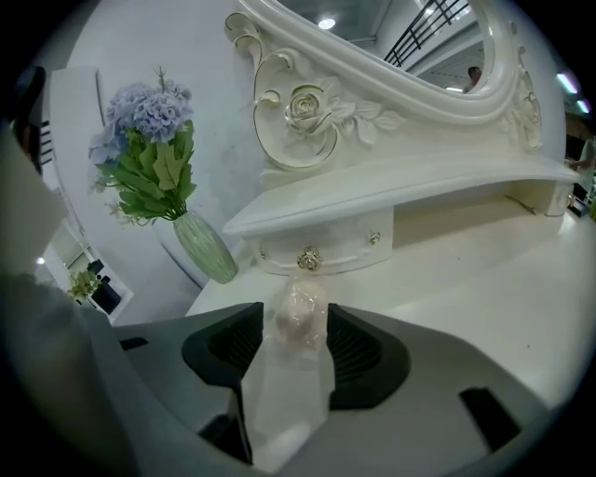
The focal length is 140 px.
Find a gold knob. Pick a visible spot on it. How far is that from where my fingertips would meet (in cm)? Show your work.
Where the fingertips would meet: at (289, 301), depth ≈ 10.7 cm
Gold knob: at (309, 258), depth ≈ 13.2 cm
Forward = object depth − fingertip depth = 13.2 − 10.7 = 2.5 cm
Right of the fingertips ≈ 1.8 cm
Down from the fingertips ≈ -3.1 cm
Distance = √(forward² + right² + down²) = √(2.5² + 1.8² + (-3.1)²) = 4.4 cm
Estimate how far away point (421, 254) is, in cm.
13.2
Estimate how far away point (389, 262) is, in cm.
14.3
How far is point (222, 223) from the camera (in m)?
0.365
